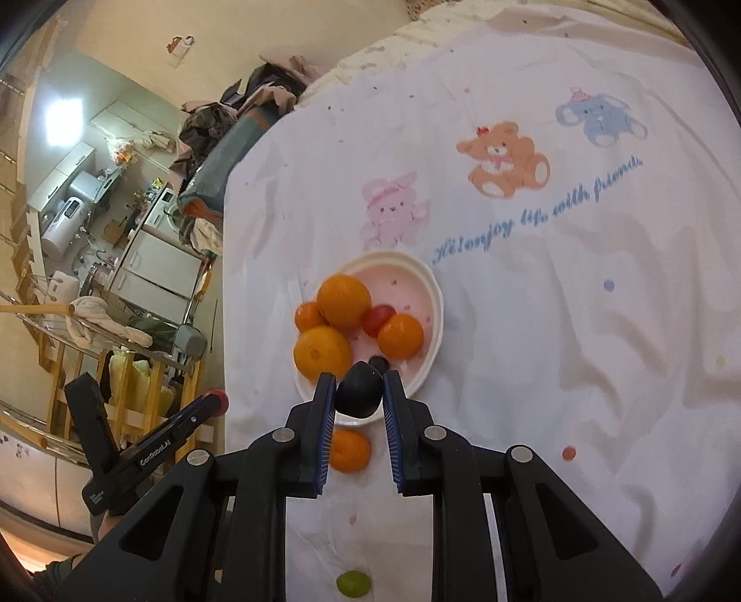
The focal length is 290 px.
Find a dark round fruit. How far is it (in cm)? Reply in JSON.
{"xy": [359, 390], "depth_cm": 11.5}
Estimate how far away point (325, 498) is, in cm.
25.1
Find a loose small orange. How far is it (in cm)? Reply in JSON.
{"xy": [350, 450], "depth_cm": 24.2}
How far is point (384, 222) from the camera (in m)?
0.372
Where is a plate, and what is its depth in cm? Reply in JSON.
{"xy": [433, 296], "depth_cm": 26.5}
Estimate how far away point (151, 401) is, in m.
1.278
